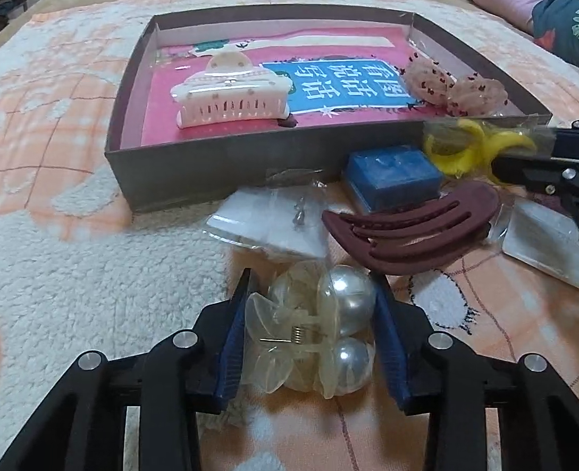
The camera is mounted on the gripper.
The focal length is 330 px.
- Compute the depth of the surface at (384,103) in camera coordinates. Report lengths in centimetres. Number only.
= 22.3
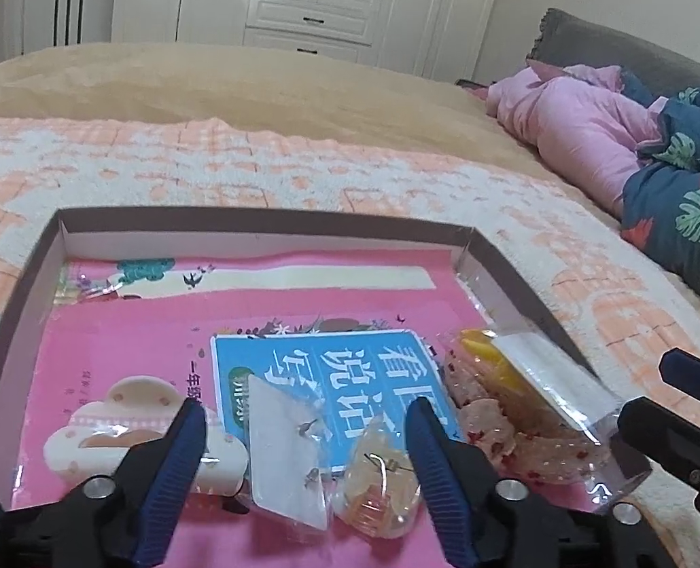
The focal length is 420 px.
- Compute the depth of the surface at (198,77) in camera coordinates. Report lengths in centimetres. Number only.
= 71.8
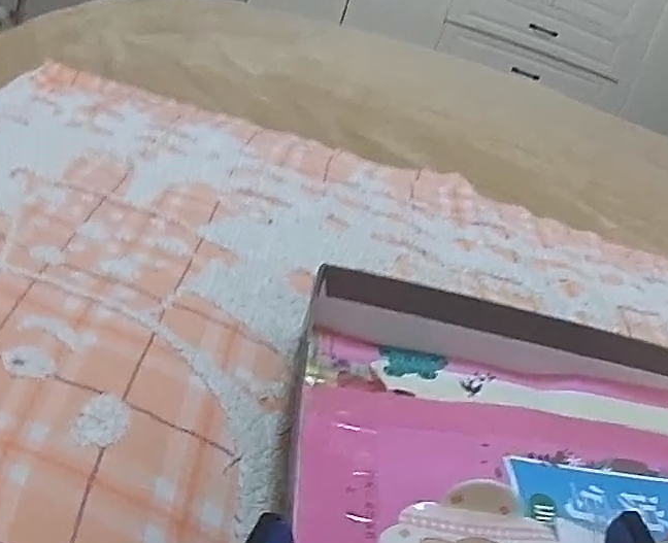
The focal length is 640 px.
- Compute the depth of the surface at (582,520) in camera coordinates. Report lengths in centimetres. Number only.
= 24.2
